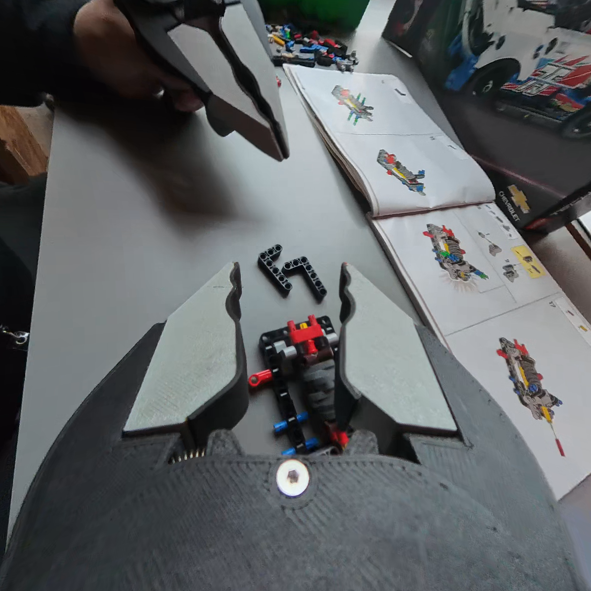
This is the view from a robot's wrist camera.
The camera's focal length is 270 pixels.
From where the camera sits, does the beams seen at x=291, y=272 lie nearer than the chassis seen at x=297, y=363?
(A) Yes (B) No
B

Is the surface at x=145, y=501 more remote from the camera than the surface at x=230, y=248?
(A) Yes (B) No
B

Depth-wise, how much farther is the surface at x=278, y=78 than the surface at x=118, y=313?
(A) 15.9 centimeters (B) 5.0 centimeters (C) 8.9 centimeters
A

Not the pixel distance, the real one: how far is the beams seen at x=291, y=272 from the chassis seen at x=297, y=363?
(A) 5.2 centimeters (B) 8.0 centimeters
B

Tell me how far into the scene the surface at x=536, y=532 sits, measured from the camera.
(A) 3.2 centimeters (B) 2.1 centimeters (C) 4.8 centimeters
C

The surface at x=559, y=382 — depth?
(A) 25.2 centimeters (B) 16.6 centimeters
A

Range to the surface at x=203, y=291?
(A) 4.9 centimeters (B) 23.5 centimeters (C) 10.8 centimeters (D) 2.3 centimeters
C

